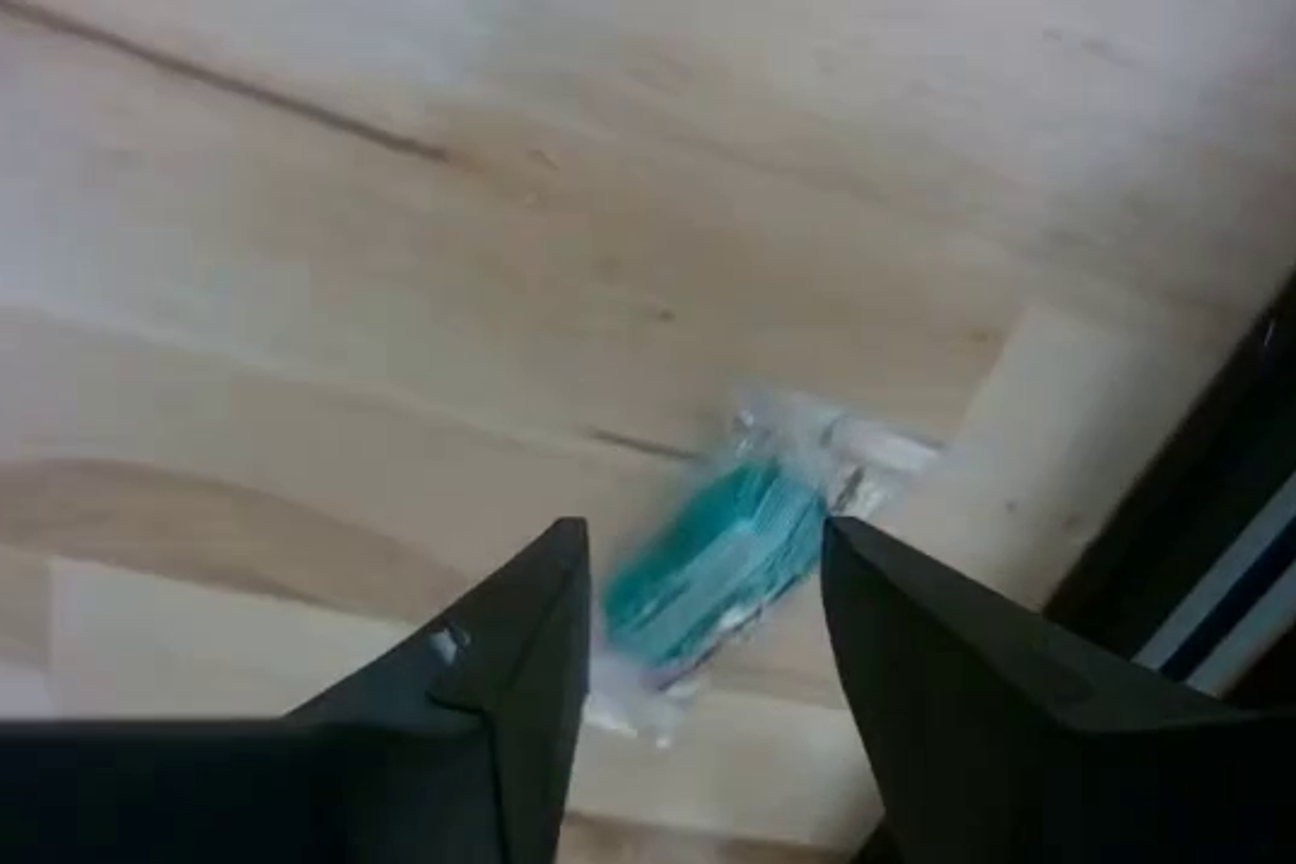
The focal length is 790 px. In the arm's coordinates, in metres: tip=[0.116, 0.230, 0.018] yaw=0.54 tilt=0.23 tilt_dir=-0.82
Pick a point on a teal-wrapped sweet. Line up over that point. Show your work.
Teal-wrapped sweet: at (705, 568)
Where the gripper would land: (709, 445)
Offset right in the image ≈ -0.001 m
Offset up in the image ≈ -0.024 m
Image right, in the arm's axes = (cos(yaw), sin(yaw)) = (cos(0.54), sin(0.54)) = (0.858, 0.514)
Image up, in the arm's axes = (-sin(yaw), cos(yaw)) = (-0.514, 0.858)
Move = offset right × image right + offset up × image up = -0.001 × (0.858, 0.514) + (-0.024) × (-0.514, 0.858) = (0.011, -0.021) m
Target = tip + move = (0.116, 0.230) + (0.011, -0.021) = (0.127, 0.209) m
Length of the move = √(0.011² + (-0.021)²) = 0.024 m
Lined up before moving (within 0.02 m)? 0.024 ≥ 0.02, so no
